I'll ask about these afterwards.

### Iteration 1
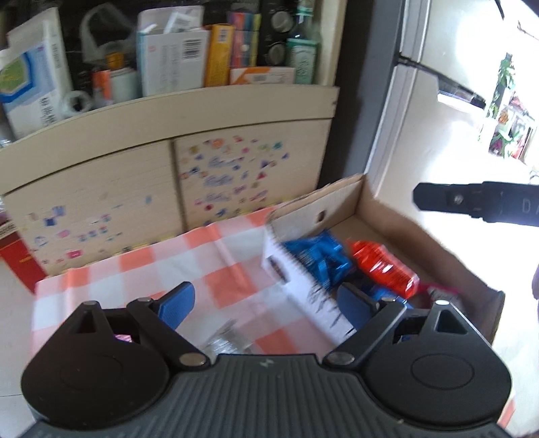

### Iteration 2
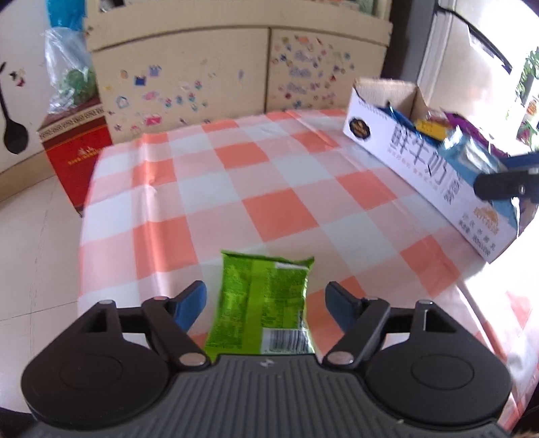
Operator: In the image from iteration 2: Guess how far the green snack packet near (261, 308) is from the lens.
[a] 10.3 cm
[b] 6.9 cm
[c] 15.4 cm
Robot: [c] 15.4 cm
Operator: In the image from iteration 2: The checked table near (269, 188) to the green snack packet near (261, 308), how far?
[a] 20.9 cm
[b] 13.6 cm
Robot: [b] 13.6 cm
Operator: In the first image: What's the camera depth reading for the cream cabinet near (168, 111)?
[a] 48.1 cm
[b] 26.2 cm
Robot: [b] 26.2 cm
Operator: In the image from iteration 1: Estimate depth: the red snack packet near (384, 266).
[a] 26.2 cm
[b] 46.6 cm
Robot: [a] 26.2 cm
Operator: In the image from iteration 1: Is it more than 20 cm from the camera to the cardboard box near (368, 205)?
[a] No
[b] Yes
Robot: [b] Yes
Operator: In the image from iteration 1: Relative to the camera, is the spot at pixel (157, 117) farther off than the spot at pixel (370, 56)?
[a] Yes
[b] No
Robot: [b] No
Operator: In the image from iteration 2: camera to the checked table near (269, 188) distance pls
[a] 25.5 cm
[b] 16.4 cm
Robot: [a] 25.5 cm
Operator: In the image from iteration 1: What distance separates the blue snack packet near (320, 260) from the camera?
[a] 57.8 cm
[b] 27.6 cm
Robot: [b] 27.6 cm
